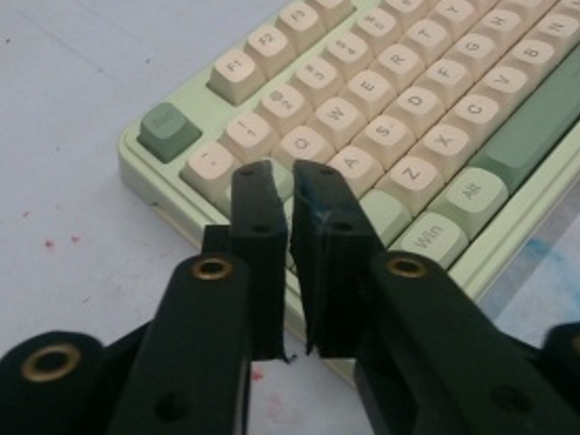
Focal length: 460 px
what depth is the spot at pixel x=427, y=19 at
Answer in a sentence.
It's roughly 7.8 inches from the lens.
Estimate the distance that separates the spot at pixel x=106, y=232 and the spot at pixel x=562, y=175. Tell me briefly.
Around 7.0 inches.
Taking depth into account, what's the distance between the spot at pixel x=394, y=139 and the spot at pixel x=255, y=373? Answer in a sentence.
The distance is about 3.8 inches.
